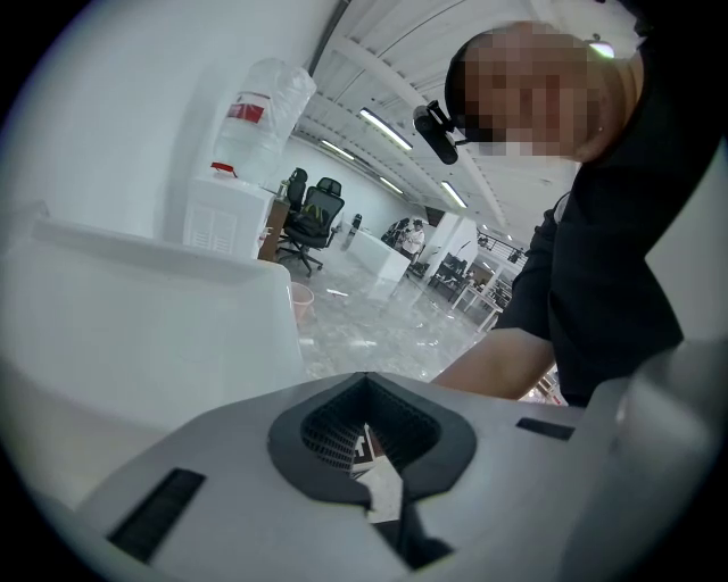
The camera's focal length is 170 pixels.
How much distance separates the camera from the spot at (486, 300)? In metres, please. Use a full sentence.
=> The spot at (486, 300) appears at a camera distance of 3.91 m.
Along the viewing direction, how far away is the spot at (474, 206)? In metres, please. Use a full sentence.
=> The scene depth at the spot at (474, 206) is 4.32 m.
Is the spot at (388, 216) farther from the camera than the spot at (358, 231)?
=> yes
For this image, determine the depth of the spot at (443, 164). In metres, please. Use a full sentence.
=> The camera is separated from the spot at (443, 164) by 3.24 m.
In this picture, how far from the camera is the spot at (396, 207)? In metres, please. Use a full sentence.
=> The z-distance from the camera to the spot at (396, 207) is 5.76 m.
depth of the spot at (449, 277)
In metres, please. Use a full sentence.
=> The camera is separated from the spot at (449, 277) by 5.18 m.
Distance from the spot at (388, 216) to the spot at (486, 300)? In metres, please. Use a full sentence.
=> The spot at (486, 300) and the spot at (388, 216) sit about 4.17 m from each other.
